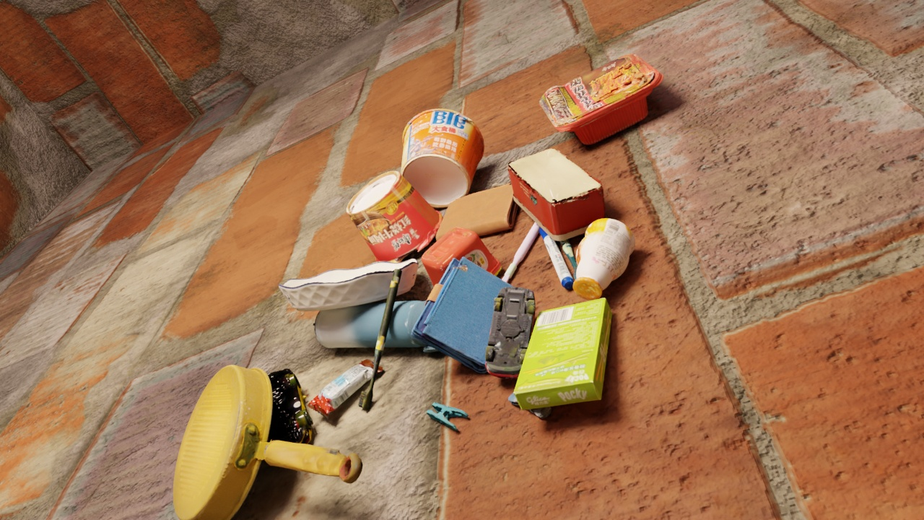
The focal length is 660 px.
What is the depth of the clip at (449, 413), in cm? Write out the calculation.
Endpoints: (434, 402), (467, 419)
True size ≈ 4.2 cm
Size in pixels = sqrt((467 - 434)^2 + (419 - 402)^2) = 37 px
Depth = focal length * true size / size in pixels = 660 * 4.2 / 37 = 74.9 cm
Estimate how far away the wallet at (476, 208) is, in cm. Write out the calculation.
Endpoints: (439, 224), (515, 206)
True size ≈ 12.6 cm
Size in pixels = sqrt((515 - 439)^2 + (224 - 206)^2) = 78 px
Depth = focal length * true size / size in pixels = 660 * 12.6 / 78 = 106.6 cm
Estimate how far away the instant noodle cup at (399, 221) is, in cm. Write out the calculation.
Endpoints: (372, 178), (419, 251)
True size ≈ 14.3 cm
Size in pixels = sqrt((419 - 372)^2 + (251 - 178)^2) = 87 px
Depth = focal length * true size / size in pixels = 660 * 14.3 / 87 = 108.5 cm
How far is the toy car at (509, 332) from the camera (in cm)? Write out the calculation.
Endpoints: (517, 287), (502, 377)
True size ≈ 10.9 cm
Size in pixels = sqrt((517 - 502)^2 + (377 - 287)^2) = 91 px
Depth = focal length * true size / size in pixels = 660 * 10.9 / 91 = 79.1 cm
